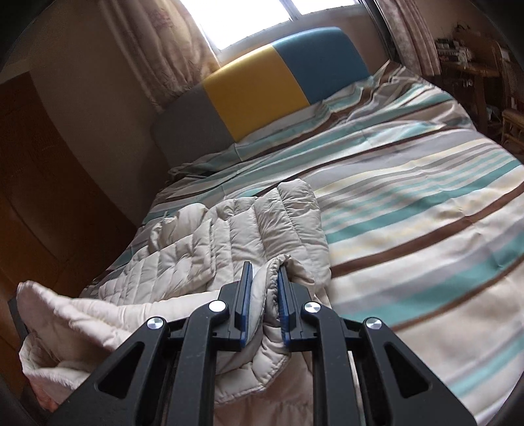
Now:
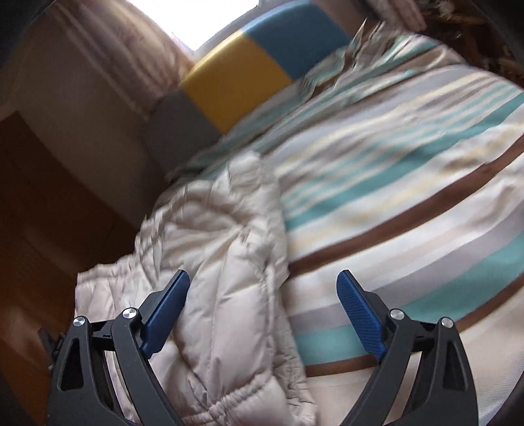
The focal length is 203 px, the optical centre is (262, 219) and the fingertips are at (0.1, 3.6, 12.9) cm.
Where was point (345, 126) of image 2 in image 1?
[369, 170]
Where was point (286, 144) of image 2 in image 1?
[314, 171]
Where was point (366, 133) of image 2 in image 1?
[386, 180]
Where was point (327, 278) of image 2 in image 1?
[357, 280]
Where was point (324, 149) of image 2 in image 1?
[352, 186]
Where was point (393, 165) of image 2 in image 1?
[403, 208]
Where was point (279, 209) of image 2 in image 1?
[322, 227]
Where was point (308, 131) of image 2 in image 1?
[335, 165]
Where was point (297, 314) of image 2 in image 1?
[338, 304]
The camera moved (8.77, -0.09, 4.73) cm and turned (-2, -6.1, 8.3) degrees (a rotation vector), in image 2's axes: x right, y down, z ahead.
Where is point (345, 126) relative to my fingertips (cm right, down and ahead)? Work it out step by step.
Same point in image 1: (369, 170)
Lens distortion: too large to triangulate
Estimated depth: about 23.7 cm
Right of the camera: about 11.2 cm
Down from the camera: about -12.4 cm
From the fingertips = (right, down, depth) - fingertips = (11.2, -12.4, 23.7) - (0.1, 3.6, 12.9) = (11.1, -16.0, 10.8) cm
If I closed now, would that point be between the fingertips? no
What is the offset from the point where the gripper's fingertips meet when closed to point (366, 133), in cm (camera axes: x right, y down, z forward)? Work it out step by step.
Same point in image 1: (386, 180)
Lens distortion: too large to triangulate
Estimated depth: about 20.2 cm
Right of the camera: about 12.4 cm
Down from the camera: about -10.1 cm
From the fingertips = (right, down, depth) - fingertips = (12.4, -10.1, 20.2) - (0.1, 3.6, 12.9) = (12.3, -13.7, 7.3) cm
If I closed now, would that point be between the fingertips? no
